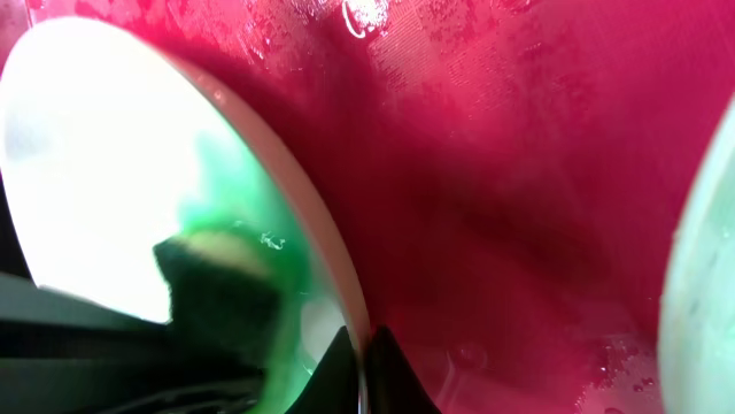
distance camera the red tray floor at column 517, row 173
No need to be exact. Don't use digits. seven centimetres
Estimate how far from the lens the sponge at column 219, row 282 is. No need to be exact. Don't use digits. eleven centimetres
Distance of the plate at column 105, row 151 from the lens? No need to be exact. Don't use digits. thirteen centimetres
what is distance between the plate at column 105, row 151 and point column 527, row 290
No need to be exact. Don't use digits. fourteen centimetres
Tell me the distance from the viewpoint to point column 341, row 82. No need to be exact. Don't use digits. nine centimetres
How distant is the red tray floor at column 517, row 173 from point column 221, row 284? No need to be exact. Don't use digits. nine centimetres
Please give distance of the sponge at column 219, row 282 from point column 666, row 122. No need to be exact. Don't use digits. eleven centimetres
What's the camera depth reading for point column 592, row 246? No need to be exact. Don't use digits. seven centimetres
